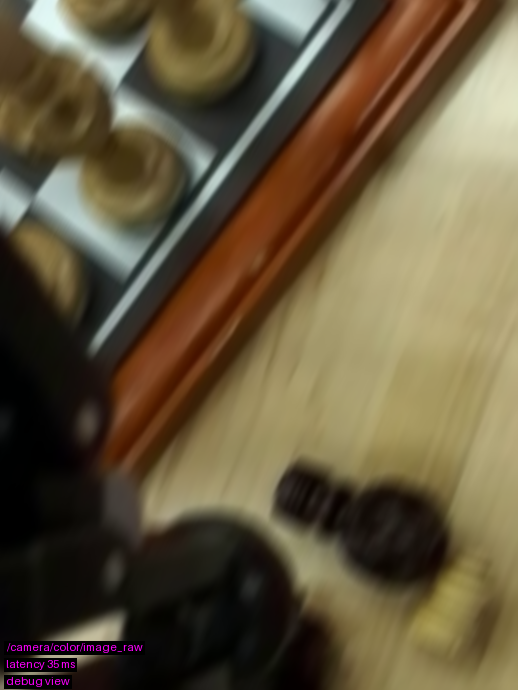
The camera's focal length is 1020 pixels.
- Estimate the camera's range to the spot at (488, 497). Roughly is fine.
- The distance from the camera to the spot at (488, 497) comes out to 26 cm.
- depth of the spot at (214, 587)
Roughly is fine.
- In this image, the depth of the spot at (214, 587) is roughly 16 cm.
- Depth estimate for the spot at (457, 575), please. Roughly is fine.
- From where the picture was taken, the spot at (457, 575) is about 24 cm away.
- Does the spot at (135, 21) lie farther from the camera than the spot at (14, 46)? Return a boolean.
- true
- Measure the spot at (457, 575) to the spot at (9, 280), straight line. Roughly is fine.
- The spot at (457, 575) and the spot at (9, 280) are 17 cm apart.
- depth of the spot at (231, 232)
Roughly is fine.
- The camera sees the spot at (231, 232) at a depth of 28 cm.
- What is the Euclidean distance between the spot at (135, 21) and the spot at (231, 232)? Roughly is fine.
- A string stretched from the spot at (135, 21) to the spot at (231, 232) would measure 7 cm.
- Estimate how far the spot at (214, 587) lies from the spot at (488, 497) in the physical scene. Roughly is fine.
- The actual distance between the spot at (488, 497) and the spot at (214, 587) is close to 12 cm.
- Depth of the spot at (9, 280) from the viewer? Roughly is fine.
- The distance between the lens and the spot at (9, 280) is 11 cm.
